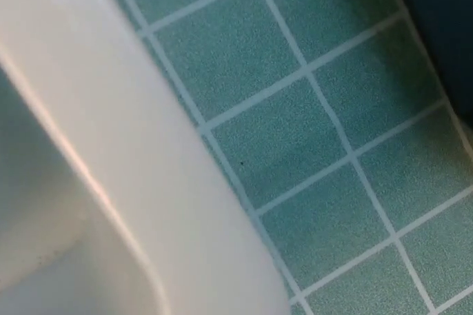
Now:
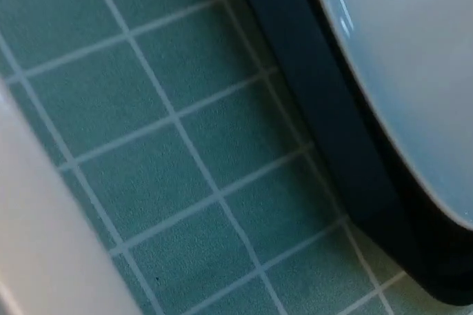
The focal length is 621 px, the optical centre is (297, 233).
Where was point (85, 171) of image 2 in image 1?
[161, 40]
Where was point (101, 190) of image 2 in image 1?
[179, 63]
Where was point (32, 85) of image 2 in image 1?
out of view
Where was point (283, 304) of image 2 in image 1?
[376, 194]
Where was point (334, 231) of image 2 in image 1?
[434, 113]
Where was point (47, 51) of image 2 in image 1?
out of view
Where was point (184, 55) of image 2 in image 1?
out of view
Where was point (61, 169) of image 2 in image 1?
[135, 38]
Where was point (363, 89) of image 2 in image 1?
out of view
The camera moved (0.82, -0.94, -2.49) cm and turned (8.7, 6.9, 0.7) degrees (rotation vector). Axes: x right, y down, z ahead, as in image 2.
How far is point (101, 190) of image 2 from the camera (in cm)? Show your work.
In image 1: (179, 63)
Lens distortion: small
Corrected for the turn = (179, 63) rotated by (-8.7, -6.9, -0.7) degrees = (102, 159)
Parallax in y = 159 - 190 = -31 px
Pixels from centre = 159 - 233 = -74 px
Depth = (focal length * move down - pixels from centre * move ahead) / parallax = (621 * (-0.94) - (-74) * (-2.49)) / (-31) = (-583.74 - 184.26) / (-31) = -768 / (-31) = 24.8 cm
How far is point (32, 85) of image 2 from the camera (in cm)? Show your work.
In image 1: out of view, so can't triangulate
Depth by eye ≈ 25.1 cm
